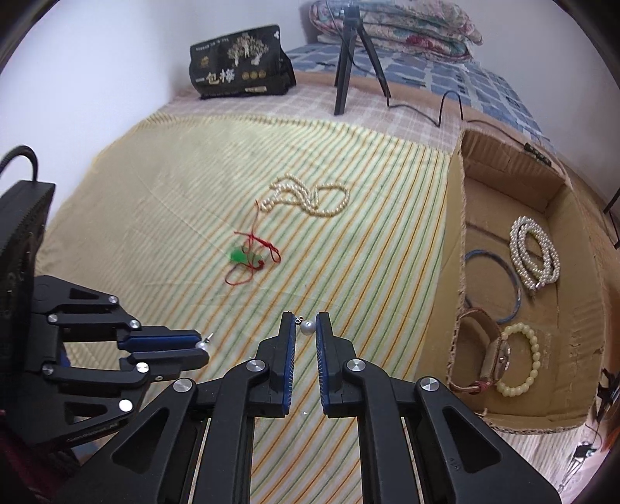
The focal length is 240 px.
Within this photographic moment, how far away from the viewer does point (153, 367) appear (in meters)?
0.108

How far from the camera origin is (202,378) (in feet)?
0.503

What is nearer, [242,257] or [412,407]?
[412,407]

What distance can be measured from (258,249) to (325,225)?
0.062 meters

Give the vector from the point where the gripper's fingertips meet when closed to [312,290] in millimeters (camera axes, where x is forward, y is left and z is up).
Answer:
(50, -5, 12)

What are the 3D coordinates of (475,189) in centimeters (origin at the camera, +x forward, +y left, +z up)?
(21.0, -19.1, 7.7)

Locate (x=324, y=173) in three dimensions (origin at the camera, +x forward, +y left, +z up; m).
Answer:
(0.246, -0.021, 0.092)

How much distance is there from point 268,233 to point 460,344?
0.183m

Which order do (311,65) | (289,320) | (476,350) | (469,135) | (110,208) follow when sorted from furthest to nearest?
(311,65), (110,208), (469,135), (476,350), (289,320)

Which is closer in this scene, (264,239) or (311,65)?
(264,239)

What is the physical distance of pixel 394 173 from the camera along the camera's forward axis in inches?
9.24

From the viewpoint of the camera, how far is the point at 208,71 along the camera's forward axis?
0.368 metres

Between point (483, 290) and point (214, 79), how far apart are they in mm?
577

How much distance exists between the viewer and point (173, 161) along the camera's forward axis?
29.6 centimetres

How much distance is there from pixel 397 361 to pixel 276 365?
10.5 centimetres

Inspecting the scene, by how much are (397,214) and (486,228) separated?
0.096 metres

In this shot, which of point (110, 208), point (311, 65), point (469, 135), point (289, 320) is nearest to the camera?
point (289, 320)

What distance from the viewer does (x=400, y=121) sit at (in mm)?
297

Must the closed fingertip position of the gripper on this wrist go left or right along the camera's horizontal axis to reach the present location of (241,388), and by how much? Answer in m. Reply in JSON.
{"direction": "left", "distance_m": 0.021}

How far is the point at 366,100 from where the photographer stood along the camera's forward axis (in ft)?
1.120

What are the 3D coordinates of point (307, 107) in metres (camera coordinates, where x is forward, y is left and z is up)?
(0.338, -0.004, 0.248)

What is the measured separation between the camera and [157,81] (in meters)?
0.409

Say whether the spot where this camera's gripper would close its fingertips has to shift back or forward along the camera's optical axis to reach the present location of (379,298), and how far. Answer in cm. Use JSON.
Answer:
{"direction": "forward", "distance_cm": 4.2}

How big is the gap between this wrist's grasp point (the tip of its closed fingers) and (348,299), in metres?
0.054

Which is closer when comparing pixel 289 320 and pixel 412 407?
pixel 412 407

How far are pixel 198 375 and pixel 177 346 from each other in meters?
0.039

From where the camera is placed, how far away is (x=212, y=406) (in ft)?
0.207
